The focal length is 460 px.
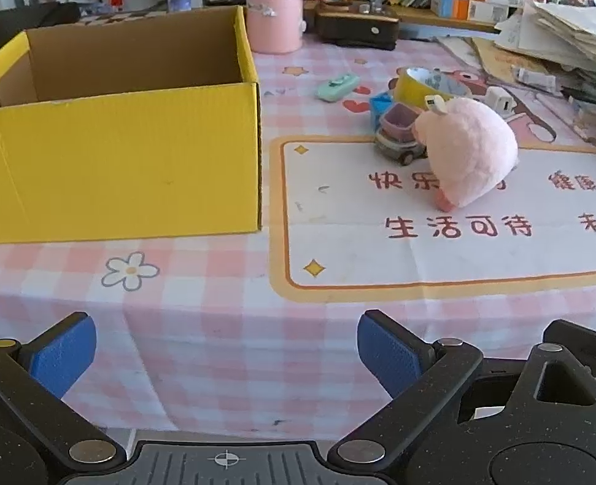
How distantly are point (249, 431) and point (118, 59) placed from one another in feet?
1.240

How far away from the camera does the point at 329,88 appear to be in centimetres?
51.0

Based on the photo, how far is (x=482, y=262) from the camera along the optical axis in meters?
0.324

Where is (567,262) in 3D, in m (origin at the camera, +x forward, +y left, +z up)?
(0.326, -0.220, -0.020)

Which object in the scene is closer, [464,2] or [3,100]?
[3,100]

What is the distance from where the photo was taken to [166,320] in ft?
0.930

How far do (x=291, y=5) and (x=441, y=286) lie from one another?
1.526 feet

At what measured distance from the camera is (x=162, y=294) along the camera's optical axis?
0.287 m

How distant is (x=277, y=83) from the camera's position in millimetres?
541

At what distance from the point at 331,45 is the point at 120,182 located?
49.3 centimetres

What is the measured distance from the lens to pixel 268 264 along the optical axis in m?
0.313

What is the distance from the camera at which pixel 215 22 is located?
0.405 m

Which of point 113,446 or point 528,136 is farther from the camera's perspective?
point 528,136

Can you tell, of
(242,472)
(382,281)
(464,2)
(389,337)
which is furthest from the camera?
(464,2)

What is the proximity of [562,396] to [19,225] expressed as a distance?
341 millimetres

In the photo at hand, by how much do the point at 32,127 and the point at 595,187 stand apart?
510 millimetres

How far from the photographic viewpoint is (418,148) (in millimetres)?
411

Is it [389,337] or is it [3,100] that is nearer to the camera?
[389,337]

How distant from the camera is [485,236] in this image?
0.345 m

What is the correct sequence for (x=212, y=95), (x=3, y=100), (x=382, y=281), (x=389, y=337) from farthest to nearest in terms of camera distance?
(x=3, y=100)
(x=382, y=281)
(x=212, y=95)
(x=389, y=337)

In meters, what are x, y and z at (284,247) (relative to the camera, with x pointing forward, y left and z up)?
(0.325, 0.010, -0.004)

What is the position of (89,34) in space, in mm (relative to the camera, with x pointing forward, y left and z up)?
(386, 203, 206)

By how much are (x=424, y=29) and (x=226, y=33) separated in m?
0.476
